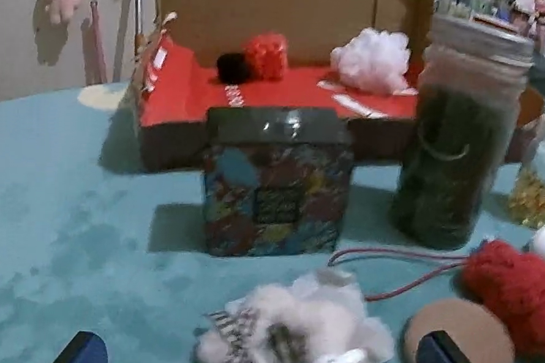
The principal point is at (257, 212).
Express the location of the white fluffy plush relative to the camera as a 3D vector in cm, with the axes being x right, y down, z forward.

[1.1, 4.7, 12.7]

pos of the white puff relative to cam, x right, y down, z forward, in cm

[12.5, -19.3, 38.2]

